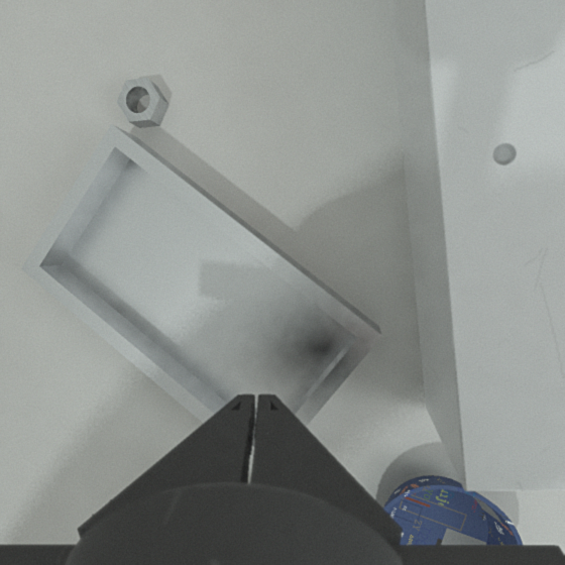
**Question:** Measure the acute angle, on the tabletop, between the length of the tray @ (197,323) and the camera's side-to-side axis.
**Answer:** around 37°

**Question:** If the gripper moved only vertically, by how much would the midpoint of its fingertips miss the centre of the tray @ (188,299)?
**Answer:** around 0.050 m

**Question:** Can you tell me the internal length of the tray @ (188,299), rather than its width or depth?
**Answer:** around 0.137 m

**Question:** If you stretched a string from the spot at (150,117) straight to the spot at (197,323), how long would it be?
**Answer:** around 0.100 m

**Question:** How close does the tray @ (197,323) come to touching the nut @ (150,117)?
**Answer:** around 0.005 m

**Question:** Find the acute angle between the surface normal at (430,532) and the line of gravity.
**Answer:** around 0°

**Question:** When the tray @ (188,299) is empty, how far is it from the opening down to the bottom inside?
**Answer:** around 0.015 m

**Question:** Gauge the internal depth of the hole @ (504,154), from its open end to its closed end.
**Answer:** around 0.004 m

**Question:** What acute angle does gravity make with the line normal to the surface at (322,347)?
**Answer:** around 0°

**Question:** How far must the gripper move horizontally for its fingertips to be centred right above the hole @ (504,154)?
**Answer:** around 0.107 m

